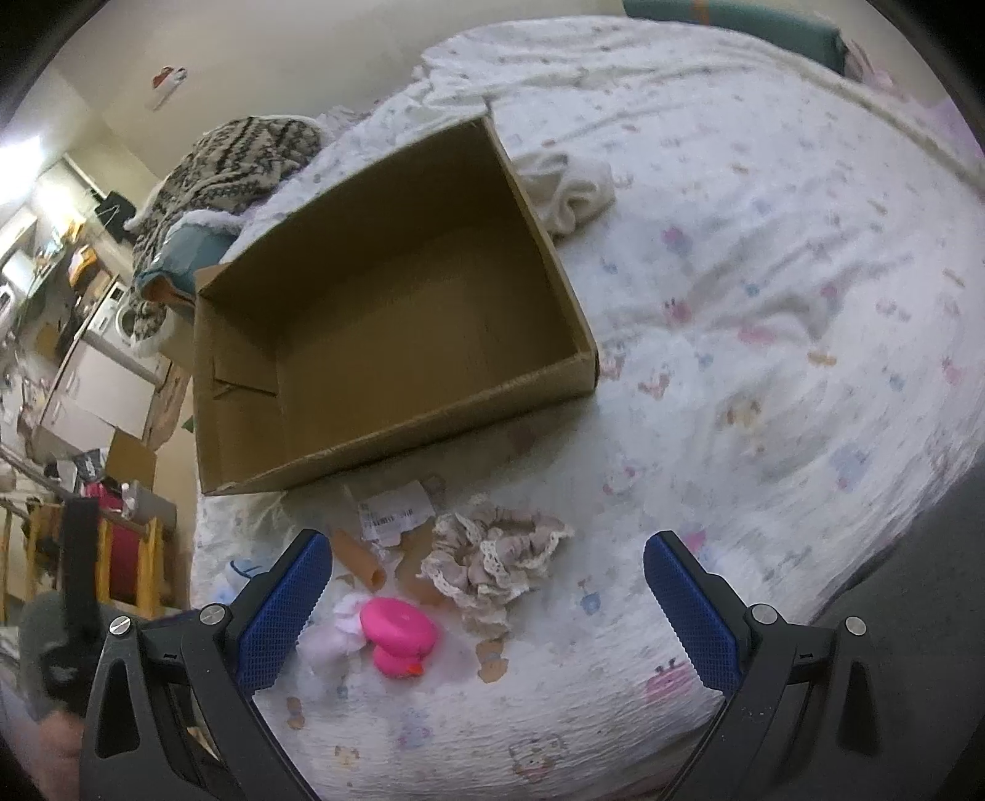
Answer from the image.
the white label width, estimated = 1.1 inches.
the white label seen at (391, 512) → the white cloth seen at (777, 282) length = 12.8 inches.
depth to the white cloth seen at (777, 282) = 8.1 inches.
